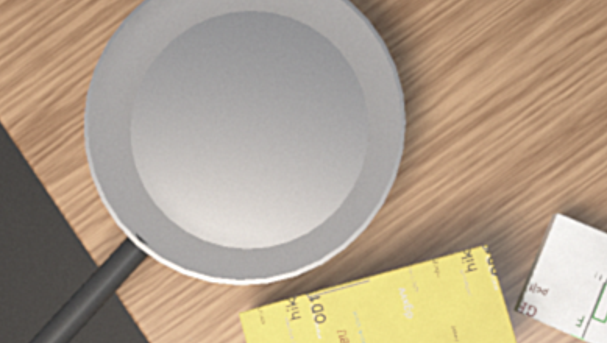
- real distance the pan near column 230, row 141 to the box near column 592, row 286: 28.9 cm
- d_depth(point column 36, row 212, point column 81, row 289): 100.9 cm
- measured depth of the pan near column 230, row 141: 91.6 cm
